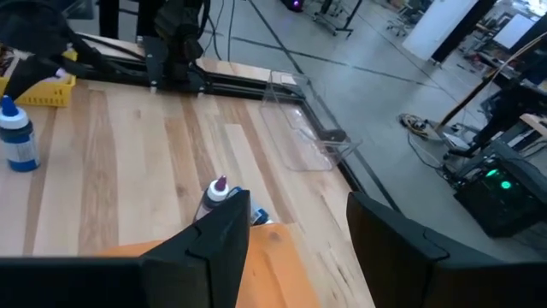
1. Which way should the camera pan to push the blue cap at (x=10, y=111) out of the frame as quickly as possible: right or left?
right
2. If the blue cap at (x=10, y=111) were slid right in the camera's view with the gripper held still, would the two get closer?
yes
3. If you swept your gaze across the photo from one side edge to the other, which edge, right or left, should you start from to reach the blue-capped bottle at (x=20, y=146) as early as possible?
left
